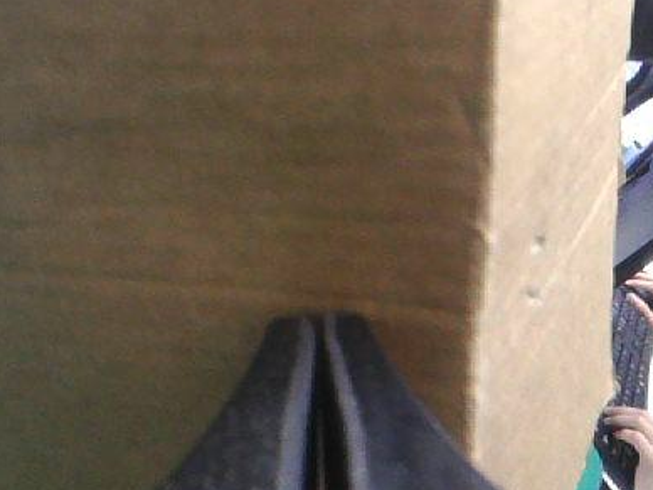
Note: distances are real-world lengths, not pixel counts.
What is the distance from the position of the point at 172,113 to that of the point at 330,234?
0.027 meters

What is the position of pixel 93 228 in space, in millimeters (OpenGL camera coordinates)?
(-35, 3, -123)

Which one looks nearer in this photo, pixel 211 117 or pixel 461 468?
pixel 461 468

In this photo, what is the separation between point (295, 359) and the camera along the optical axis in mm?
103

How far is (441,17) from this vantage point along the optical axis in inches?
3.86

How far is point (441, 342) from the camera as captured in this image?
116mm

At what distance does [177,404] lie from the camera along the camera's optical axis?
0.434 feet

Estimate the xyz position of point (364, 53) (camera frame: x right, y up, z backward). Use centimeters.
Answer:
(0.5, 2.4, -10.2)

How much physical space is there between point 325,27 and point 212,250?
0.037 m

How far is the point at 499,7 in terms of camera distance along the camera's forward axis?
0.097 meters

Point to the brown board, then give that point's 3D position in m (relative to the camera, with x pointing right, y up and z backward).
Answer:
(199, 49), at (-0.017, 0.026, -0.108)

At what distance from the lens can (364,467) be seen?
8.1cm

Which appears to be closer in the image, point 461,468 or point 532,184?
point 461,468

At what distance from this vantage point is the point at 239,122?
0.110 metres

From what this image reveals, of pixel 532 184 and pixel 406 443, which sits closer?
pixel 406 443

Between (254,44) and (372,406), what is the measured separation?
0.047 meters

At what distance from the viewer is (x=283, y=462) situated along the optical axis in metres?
0.082

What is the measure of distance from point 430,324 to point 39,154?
6.1cm
